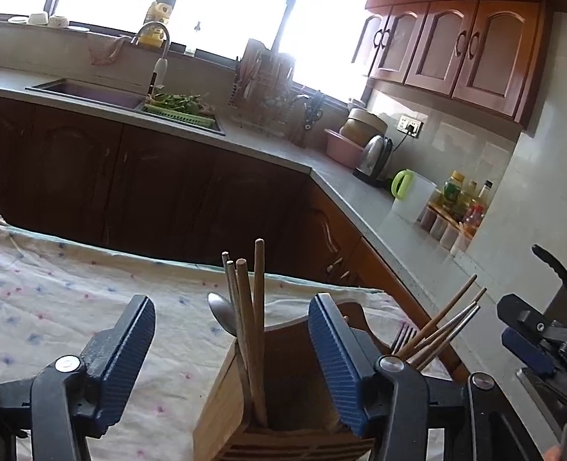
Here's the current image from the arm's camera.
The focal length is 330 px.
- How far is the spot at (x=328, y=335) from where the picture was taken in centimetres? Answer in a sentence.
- In camera coordinates, the spot at (x=328, y=335) has a depth of 10.0 centimeters.
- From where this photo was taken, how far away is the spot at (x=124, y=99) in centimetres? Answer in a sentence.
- The distance between the lens and the spot at (x=124, y=99) is 128.8 centimeters.
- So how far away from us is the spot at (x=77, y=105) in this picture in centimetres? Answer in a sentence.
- The z-distance from the camera to the spot at (x=77, y=105) is 91.5 centimeters.
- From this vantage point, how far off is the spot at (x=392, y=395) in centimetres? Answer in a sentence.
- The spot at (x=392, y=395) lies at roughly 7.2 centimeters from the camera.
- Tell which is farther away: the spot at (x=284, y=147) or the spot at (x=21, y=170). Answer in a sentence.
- Out of the spot at (x=284, y=147) and the spot at (x=21, y=170), the one further from the camera is the spot at (x=284, y=147).
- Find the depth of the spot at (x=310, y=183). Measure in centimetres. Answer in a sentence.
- In this image, the depth of the spot at (x=310, y=183) is roughly 125.0 centimeters.
